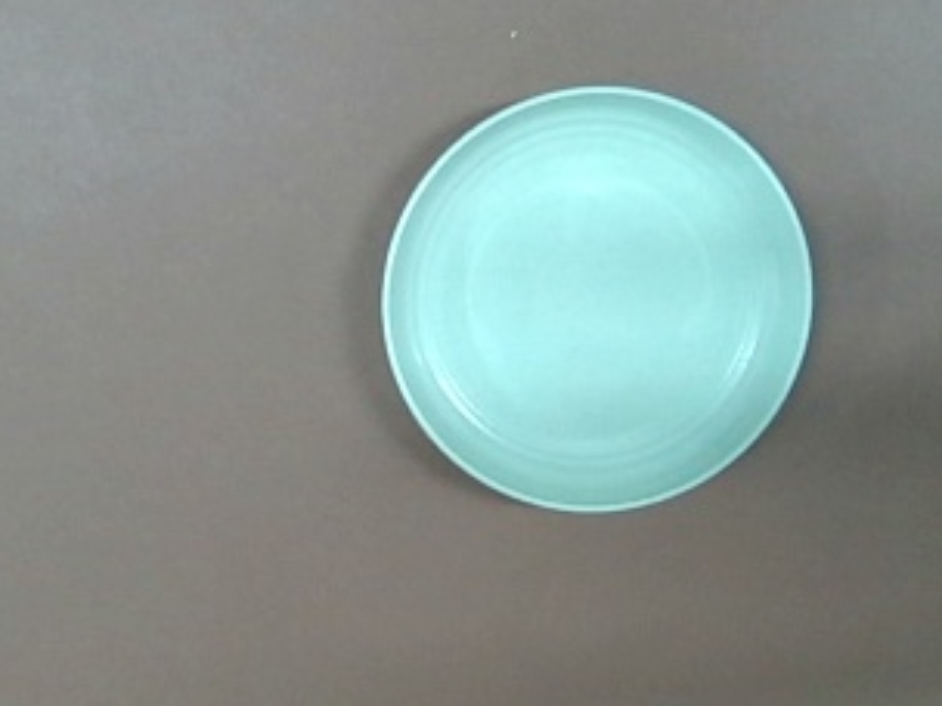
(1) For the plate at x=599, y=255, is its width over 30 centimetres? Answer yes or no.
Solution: no
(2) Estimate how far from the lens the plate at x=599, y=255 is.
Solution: 0.542 metres
